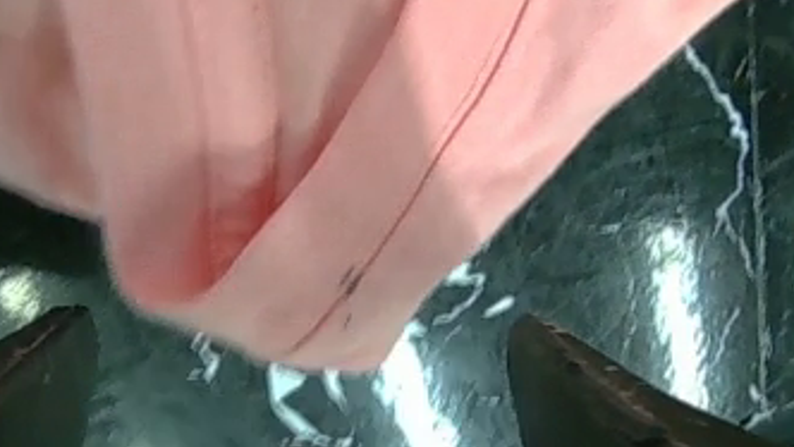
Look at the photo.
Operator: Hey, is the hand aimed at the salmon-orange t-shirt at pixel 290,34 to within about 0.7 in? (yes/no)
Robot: no
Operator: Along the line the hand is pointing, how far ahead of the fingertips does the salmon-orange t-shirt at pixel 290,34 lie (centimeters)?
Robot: 2.4
